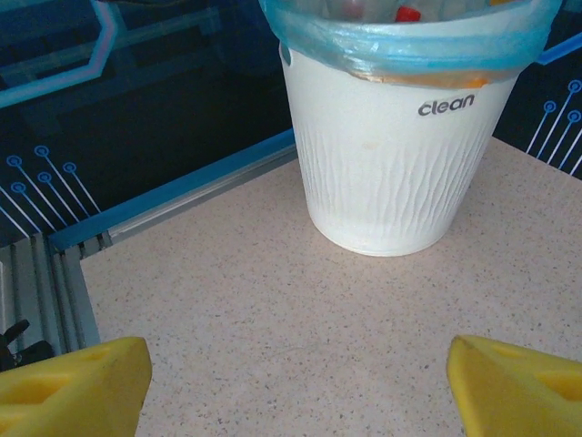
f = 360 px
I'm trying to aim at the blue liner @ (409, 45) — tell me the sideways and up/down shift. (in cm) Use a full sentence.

Aiming the tool tip at the blue liner @ (409, 45) without moving forward requires 8.4 cm right and 7.3 cm up.

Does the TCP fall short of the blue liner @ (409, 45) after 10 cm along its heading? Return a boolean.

true

